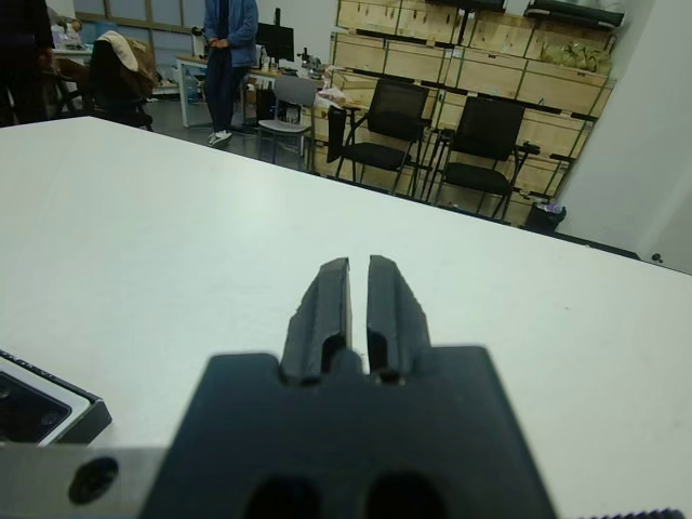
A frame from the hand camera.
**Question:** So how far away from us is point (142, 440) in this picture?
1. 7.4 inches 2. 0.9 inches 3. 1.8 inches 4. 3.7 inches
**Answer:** 1

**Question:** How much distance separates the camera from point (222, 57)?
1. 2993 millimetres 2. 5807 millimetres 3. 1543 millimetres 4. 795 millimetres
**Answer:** 1

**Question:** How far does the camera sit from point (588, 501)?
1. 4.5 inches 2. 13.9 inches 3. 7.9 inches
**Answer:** 3

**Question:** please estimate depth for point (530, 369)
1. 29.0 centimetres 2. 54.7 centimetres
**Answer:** 1

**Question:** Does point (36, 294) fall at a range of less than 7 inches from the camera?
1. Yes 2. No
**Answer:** 2

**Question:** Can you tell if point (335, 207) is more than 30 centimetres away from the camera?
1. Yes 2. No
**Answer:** 1

